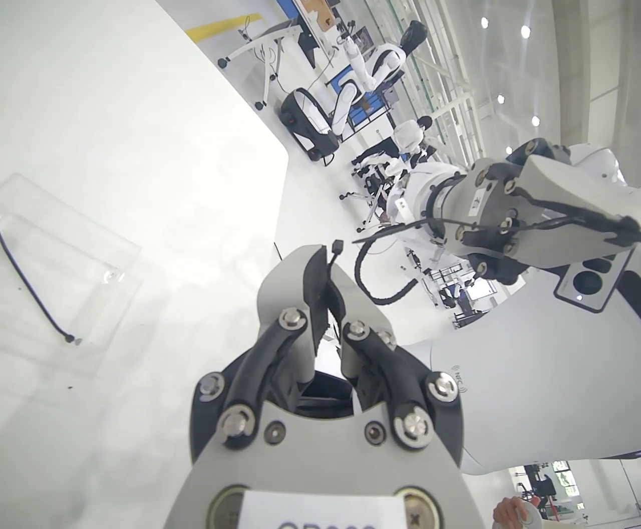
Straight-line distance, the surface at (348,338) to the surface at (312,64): 2669mm.
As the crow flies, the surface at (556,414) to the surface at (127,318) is 469mm.
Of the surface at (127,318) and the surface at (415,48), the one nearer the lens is the surface at (127,318).
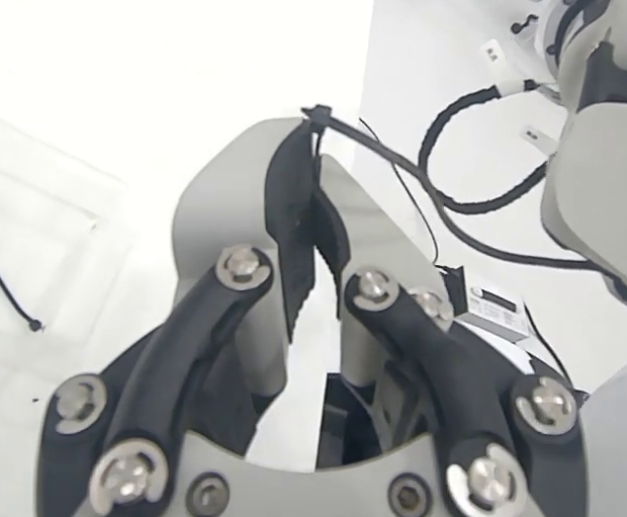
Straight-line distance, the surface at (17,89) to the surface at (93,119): 48mm.
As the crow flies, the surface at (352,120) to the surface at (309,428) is 279mm.
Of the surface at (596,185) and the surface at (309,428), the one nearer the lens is the surface at (596,185).
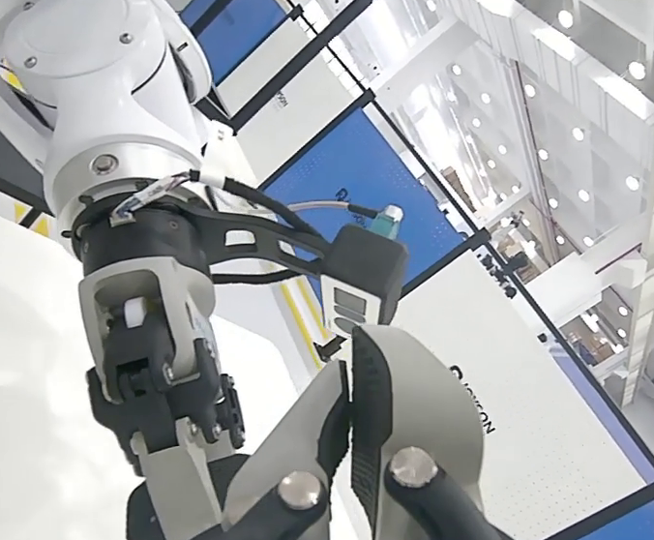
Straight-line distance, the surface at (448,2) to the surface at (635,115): 1980mm.
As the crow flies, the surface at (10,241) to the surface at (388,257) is 393mm.
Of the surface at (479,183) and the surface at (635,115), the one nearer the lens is the surface at (635,115).
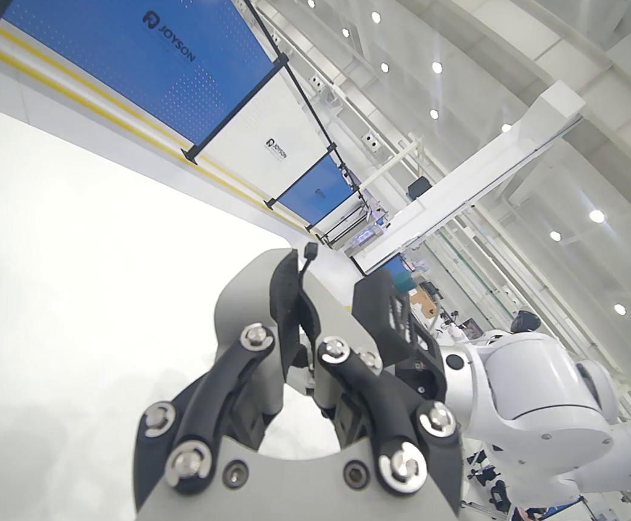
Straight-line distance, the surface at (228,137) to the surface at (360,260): 3939mm.
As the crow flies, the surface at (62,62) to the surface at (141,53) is 440mm.
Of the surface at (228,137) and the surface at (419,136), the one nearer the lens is the surface at (228,137).
